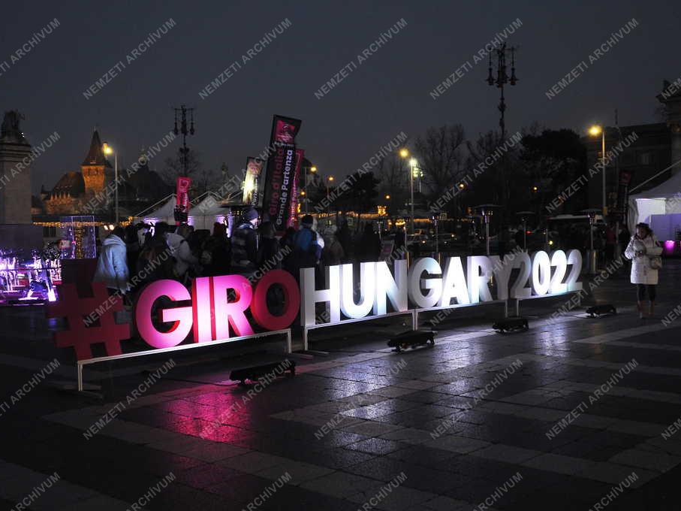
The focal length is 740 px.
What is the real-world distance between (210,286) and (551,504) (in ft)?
20.3

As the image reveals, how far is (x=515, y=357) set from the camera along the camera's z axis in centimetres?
1056

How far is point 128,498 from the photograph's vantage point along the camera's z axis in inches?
206

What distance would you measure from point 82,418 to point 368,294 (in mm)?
5694

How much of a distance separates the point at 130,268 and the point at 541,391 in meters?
8.77

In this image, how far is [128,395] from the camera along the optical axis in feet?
28.6

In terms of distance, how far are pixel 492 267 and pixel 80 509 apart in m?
10.6

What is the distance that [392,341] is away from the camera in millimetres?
11232

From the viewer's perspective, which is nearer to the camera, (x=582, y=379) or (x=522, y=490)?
(x=522, y=490)

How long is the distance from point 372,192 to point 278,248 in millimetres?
56333

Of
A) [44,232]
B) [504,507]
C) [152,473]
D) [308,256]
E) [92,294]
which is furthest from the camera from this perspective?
[44,232]

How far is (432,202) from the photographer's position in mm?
58075

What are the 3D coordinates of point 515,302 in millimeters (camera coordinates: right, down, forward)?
(3585, 962, 15061)

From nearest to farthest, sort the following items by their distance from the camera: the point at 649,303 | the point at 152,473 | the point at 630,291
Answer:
the point at 152,473
the point at 649,303
the point at 630,291

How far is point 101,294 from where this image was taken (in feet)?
29.2

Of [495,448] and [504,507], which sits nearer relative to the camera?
[504,507]

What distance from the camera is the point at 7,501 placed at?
5240 millimetres

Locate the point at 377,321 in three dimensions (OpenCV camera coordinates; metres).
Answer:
(0.71, 1.27, 14.16)

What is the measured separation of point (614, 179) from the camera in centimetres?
7830

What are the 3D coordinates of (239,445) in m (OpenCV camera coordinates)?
(-0.90, 1.68, 6.51)

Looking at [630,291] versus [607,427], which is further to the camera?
[630,291]

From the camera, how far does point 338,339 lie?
12.9m

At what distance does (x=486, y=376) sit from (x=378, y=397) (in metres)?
1.72
